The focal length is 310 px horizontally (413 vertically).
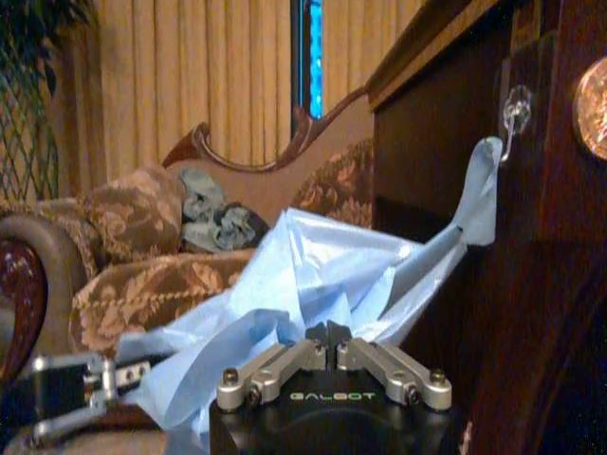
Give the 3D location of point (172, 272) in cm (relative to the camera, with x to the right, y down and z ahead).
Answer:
(-42.2, 9.0, 95.9)

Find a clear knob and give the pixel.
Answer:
(516, 108)

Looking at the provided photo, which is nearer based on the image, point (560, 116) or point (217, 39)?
point (560, 116)

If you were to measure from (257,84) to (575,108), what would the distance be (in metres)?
2.388

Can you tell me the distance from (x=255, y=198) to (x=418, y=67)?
1.503 meters

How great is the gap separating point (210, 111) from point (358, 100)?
1191 millimetres

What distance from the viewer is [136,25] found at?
7.561 feet

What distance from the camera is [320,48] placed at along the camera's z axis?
241.4 cm

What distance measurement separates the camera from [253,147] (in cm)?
243.4

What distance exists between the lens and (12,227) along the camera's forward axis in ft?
3.039

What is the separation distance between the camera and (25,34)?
168.0 cm

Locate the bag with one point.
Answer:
[479, 185]

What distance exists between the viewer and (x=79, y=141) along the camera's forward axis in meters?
2.375

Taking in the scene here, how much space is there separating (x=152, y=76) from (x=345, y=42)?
4.959 feet

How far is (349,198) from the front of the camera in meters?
1.567

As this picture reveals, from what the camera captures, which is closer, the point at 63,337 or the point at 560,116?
the point at 560,116

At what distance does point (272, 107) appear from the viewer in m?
2.379

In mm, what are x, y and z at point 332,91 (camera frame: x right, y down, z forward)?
(198, -843, 2426)

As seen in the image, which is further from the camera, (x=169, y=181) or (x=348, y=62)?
(x=348, y=62)
